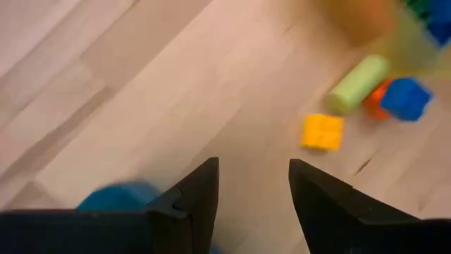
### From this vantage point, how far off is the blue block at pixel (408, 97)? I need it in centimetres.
The blue block at pixel (408, 97) sits about 21.1 cm away.

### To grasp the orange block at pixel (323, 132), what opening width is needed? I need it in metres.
It's about 0.039 m across.

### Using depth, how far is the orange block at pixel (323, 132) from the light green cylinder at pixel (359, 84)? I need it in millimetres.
Best guess: 58 mm.

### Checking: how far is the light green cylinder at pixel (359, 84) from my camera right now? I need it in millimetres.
It's about 220 mm away.

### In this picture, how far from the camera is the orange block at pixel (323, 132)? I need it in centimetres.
Approximately 22.2 cm.

